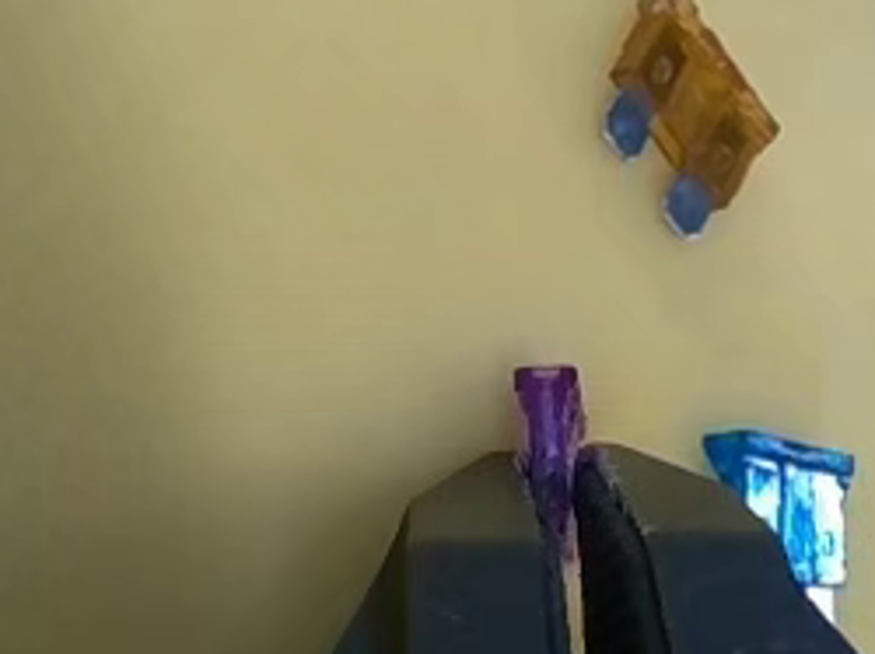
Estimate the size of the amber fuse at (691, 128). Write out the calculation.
True size ≈ 1.8 cm
Opposite edges: (626, 29), (734, 193)
Apparent size = √((734 - 626)² + (193 - 29)²) = 196 px
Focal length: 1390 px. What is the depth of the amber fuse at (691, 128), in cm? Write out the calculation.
Depth = focal length · true size / apparent size = 1390 · 1.8 / 196 = 12.8 cm
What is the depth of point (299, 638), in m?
0.085
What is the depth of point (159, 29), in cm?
9.0
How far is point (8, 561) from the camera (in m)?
0.074
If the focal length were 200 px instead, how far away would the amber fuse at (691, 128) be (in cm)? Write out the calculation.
Depth = focal length · true size / apparent size = 200 · 1.8 / 196 = 1.8 cm
